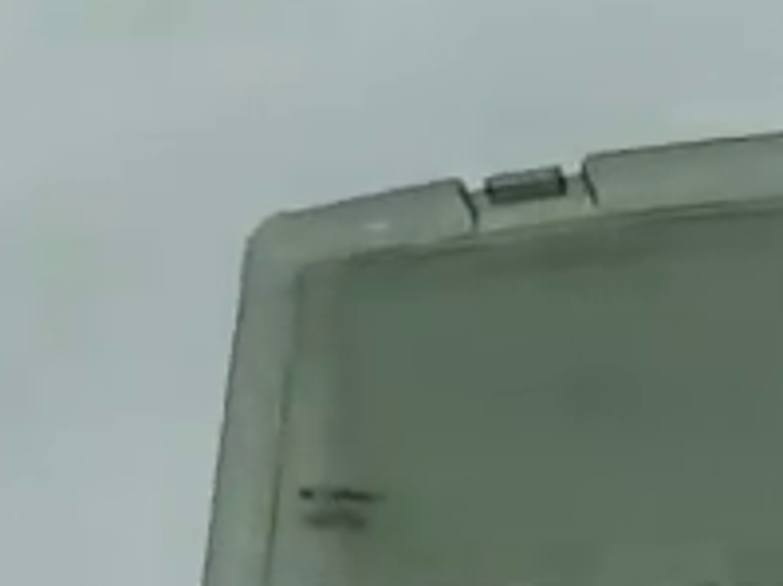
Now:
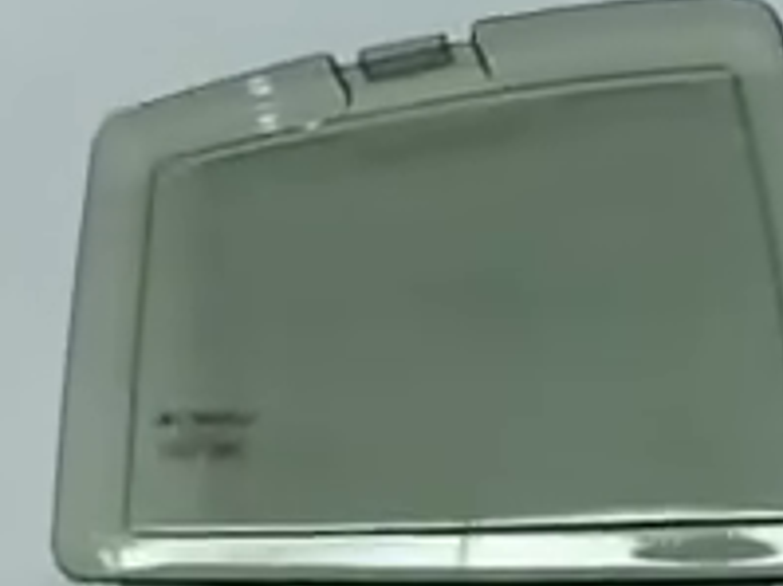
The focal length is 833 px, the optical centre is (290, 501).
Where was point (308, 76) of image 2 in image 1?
[441, 198]
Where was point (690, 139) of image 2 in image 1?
[763, 262]
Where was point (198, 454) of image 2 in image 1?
[334, 525]
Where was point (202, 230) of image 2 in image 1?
[343, 328]
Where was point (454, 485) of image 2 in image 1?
[555, 558]
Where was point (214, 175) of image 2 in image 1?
[355, 280]
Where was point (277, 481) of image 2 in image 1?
[404, 550]
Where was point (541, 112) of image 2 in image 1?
[637, 237]
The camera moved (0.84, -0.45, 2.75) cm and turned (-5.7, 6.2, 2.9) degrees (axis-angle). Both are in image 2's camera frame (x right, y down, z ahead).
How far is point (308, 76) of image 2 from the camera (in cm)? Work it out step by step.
Match in image 1: (441, 198)
Lens distortion: too large to triangulate
Depth ≈ 16.9 cm
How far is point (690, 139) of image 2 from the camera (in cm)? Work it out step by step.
Match in image 1: (763, 262)
Lens distortion: too large to triangulate
Depth ≈ 13.8 cm
